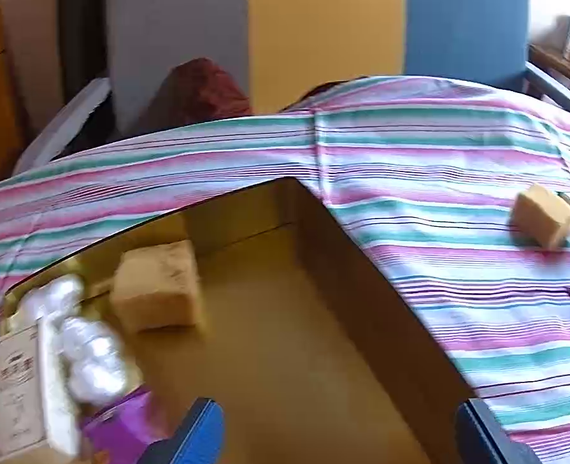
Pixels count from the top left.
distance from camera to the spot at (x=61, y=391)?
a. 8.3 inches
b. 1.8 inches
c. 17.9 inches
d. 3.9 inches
a. 8.3 inches

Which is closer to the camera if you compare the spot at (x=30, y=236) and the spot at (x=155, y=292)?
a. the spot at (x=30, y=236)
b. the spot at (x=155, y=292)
b. the spot at (x=155, y=292)

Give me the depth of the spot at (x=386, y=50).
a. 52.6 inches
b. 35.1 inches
b. 35.1 inches

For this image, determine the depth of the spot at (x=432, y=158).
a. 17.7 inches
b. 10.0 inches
a. 17.7 inches

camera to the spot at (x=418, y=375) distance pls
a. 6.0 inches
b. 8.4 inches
b. 8.4 inches

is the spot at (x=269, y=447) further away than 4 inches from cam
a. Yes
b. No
a. Yes

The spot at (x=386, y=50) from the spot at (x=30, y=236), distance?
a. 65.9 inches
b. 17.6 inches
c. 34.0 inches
c. 34.0 inches

